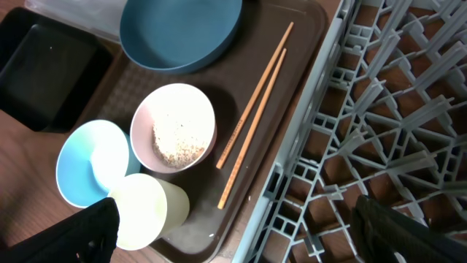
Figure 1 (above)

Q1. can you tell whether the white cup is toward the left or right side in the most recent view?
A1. left

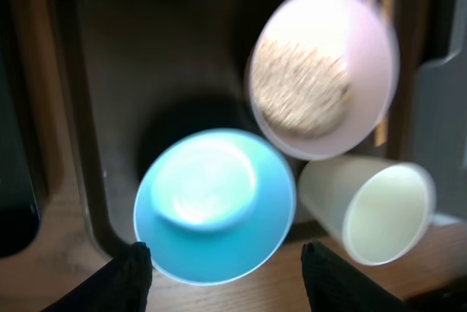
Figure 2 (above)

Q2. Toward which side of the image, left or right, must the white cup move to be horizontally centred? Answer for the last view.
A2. left

